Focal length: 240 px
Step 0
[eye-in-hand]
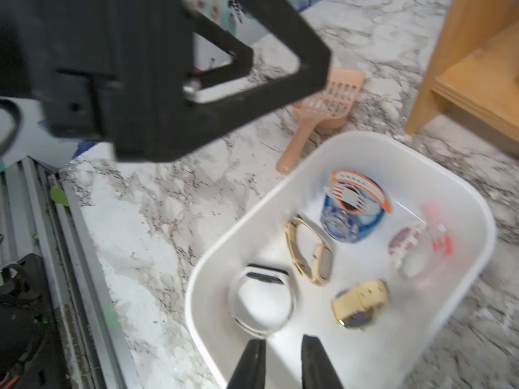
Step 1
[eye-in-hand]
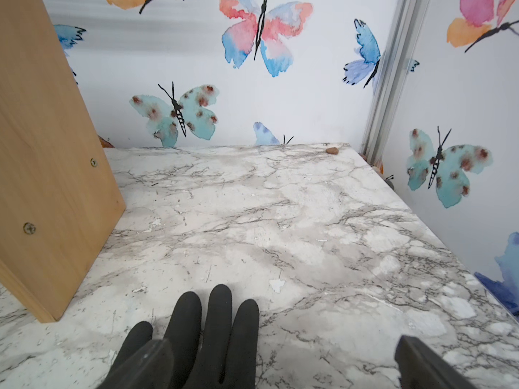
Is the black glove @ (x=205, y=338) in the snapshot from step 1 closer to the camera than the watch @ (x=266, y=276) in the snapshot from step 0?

yes

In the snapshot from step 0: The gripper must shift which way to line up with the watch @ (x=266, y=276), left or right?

left

